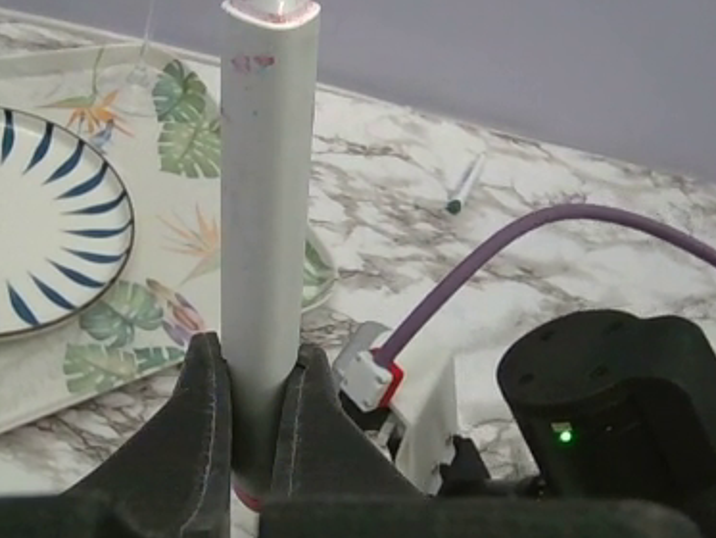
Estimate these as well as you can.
**Question:** What's the camera depth reading for the spot at (229, 444)? I need it in centimetres.
**Answer:** ~9.3 centimetres.

**Question:** Find the depth of the spot at (653, 325). I need it in centimetres.
**Answer:** ~27.1 centimetres.

**Question:** Estimate depth: the spot at (279, 244). I need it in centimetres.
**Answer:** ~10.8 centimetres.

**Question:** How far do you reckon the spot at (279, 244) is from the spot at (279, 481)? I need it in centimetres.
**Answer:** ~3.7 centimetres.

